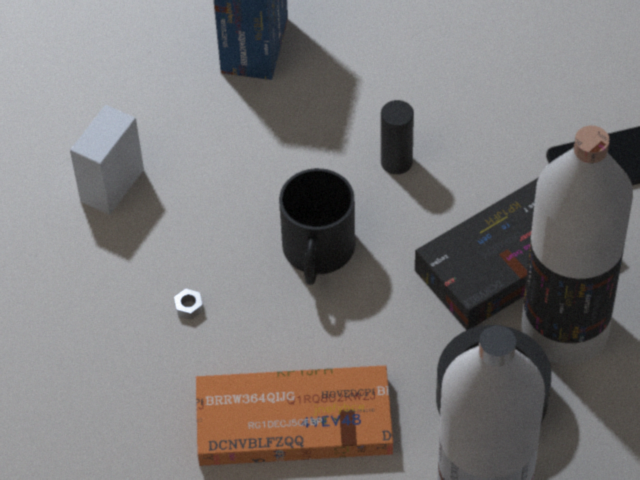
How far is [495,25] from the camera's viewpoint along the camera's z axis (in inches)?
89.60

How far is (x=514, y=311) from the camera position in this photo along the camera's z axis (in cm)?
206.0

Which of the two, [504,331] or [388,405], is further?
[388,405]

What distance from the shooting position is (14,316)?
207.0 cm

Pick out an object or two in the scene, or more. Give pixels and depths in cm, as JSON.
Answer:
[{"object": "box", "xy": [293, 415], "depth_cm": 196.9}, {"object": "cylinder", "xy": [397, 137], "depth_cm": 210.7}]

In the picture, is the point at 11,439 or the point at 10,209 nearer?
the point at 11,439

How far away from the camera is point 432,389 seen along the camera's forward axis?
6.594 ft

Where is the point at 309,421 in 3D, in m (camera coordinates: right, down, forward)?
(-0.010, 0.175, 1.965)

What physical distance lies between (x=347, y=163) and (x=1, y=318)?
401 millimetres

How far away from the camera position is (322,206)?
2.117m

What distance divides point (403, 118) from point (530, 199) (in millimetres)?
155

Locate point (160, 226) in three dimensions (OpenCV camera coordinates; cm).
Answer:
(-16.7, -1.4, 213.0)

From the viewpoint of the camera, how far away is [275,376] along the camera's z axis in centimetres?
199.5

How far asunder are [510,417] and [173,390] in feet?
1.420

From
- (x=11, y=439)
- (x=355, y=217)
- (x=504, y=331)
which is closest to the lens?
(x=504, y=331)

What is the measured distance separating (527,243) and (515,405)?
0.381 meters

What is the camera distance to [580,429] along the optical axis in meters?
1.980

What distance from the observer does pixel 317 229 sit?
2024 mm
